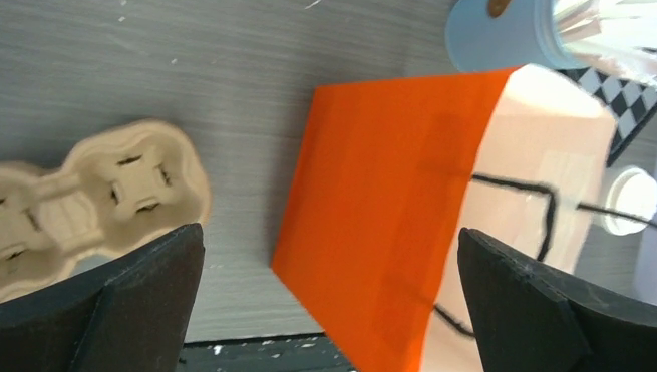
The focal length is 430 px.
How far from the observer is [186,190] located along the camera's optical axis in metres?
0.381

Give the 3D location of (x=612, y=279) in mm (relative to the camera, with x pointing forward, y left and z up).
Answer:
(749, -501, -164)

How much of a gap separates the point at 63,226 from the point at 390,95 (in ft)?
0.885

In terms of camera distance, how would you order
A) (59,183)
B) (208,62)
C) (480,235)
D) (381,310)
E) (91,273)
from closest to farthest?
(91,273), (480,235), (381,310), (59,183), (208,62)

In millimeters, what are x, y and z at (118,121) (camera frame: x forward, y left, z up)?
(407, 196, 60)

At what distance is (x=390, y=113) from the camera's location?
0.327 meters

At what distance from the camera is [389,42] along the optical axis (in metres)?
0.507

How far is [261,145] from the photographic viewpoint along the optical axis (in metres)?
0.464

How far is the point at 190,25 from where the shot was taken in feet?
1.375

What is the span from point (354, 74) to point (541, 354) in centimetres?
43.9

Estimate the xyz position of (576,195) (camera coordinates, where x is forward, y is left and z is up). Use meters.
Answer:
(0.292, -0.170, -0.006)

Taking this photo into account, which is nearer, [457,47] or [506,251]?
[506,251]

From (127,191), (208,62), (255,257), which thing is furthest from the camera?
(255,257)

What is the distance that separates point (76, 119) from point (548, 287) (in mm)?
417

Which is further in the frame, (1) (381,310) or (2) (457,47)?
(2) (457,47)

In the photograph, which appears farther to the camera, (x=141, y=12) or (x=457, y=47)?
(x=457, y=47)

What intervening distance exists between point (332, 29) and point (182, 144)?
222mm

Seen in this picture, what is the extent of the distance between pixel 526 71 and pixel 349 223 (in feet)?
0.556

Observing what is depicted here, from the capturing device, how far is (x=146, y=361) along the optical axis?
0.105 m

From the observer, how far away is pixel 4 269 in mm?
346

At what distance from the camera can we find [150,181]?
1.290 feet

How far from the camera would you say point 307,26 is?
1.527ft

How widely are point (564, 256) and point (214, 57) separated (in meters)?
0.356
